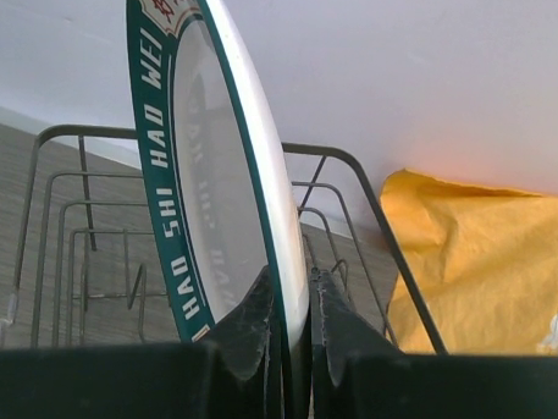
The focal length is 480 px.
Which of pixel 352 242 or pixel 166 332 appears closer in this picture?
pixel 166 332

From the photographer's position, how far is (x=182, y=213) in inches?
10.21

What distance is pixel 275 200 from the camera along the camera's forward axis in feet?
0.353

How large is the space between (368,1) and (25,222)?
1.024ft

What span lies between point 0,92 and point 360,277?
1.327 ft

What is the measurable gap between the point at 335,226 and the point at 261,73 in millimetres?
178

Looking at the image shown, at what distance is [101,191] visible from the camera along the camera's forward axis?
0.454 m

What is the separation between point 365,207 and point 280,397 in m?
0.424

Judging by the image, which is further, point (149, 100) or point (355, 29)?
point (355, 29)

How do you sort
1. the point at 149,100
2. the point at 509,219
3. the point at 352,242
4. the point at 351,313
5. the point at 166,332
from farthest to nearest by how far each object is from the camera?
the point at 352,242, the point at 509,219, the point at 166,332, the point at 149,100, the point at 351,313

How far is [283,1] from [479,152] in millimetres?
231

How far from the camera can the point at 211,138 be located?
0.218 m

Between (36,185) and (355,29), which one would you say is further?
(36,185)

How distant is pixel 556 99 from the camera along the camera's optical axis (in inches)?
16.12

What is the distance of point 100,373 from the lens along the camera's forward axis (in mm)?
34

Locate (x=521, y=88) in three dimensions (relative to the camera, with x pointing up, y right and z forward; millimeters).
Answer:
(106, 213, 407)

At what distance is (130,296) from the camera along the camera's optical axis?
391 millimetres

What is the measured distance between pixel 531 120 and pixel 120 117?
1.305 ft

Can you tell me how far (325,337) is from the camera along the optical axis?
0.294 feet

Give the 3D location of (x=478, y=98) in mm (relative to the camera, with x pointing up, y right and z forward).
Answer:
(100, 179, 420)

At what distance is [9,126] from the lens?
18.59 inches

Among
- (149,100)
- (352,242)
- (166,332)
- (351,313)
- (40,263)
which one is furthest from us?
(352,242)

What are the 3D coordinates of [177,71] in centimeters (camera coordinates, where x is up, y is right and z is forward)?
(6.1, -4.5, 21.7)
